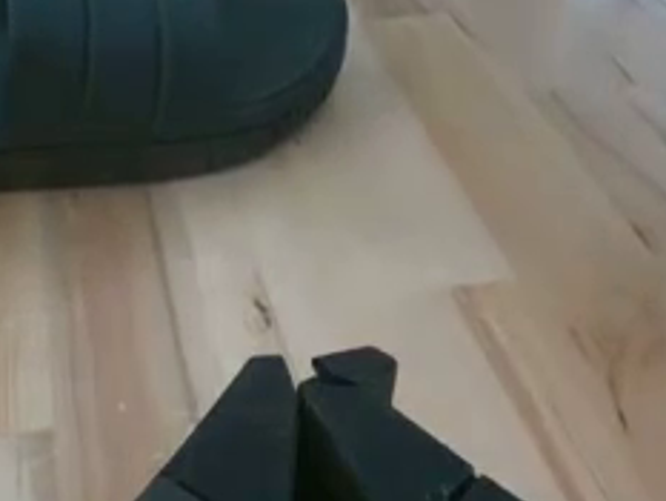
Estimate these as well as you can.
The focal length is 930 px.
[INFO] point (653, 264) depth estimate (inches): 11.3
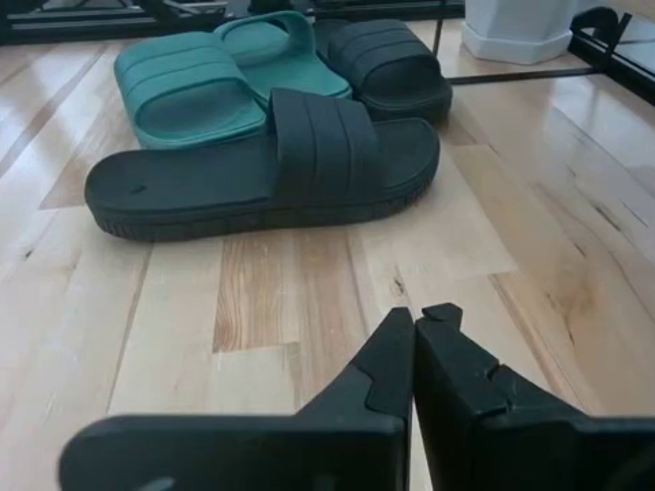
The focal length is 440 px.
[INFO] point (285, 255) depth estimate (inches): 11.0
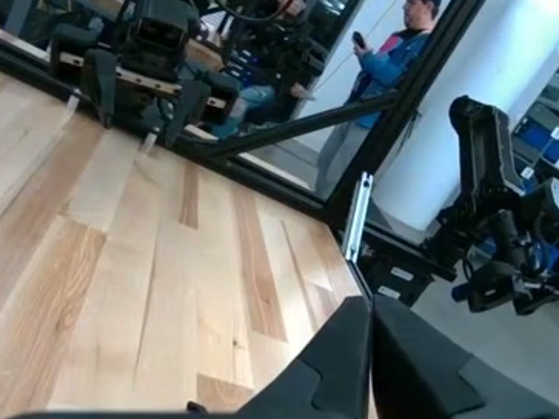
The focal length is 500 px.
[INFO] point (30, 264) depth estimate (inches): 14.8
